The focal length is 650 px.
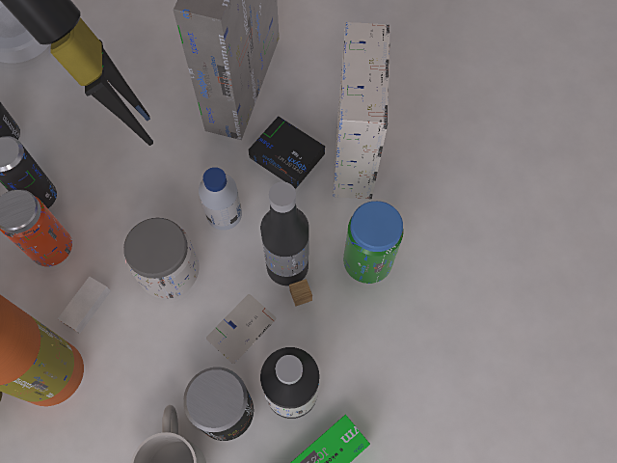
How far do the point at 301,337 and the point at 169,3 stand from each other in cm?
62.3

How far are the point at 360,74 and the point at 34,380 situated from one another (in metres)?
0.528

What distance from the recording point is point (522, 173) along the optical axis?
3.255ft

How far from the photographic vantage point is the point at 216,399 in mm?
751

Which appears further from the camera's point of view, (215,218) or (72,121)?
(72,121)

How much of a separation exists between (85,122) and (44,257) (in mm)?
245

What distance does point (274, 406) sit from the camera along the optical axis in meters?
0.790

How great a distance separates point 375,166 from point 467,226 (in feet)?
0.592

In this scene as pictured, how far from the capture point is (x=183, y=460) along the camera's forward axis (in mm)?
825

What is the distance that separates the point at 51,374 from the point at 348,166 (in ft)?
1.494

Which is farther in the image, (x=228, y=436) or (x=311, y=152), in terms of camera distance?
(x=311, y=152)

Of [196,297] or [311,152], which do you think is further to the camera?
[311,152]

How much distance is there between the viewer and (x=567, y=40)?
109.1 centimetres

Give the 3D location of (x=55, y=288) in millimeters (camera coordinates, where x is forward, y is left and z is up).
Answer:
(917, 355, -81)

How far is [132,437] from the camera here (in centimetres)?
83.9

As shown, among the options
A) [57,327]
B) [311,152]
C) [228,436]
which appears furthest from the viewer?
[311,152]

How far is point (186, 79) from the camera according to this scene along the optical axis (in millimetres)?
1056

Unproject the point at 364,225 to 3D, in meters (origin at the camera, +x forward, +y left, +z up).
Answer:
(0.811, -0.070, 0.008)

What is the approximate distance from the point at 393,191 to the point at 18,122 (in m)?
0.594

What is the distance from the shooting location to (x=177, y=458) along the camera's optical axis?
0.826m

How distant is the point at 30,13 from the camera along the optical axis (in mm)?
699

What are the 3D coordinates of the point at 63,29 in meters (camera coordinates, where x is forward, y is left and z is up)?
(0.719, 0.270, 0.222)

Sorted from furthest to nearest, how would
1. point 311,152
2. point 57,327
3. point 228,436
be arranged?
point 311,152 → point 57,327 → point 228,436
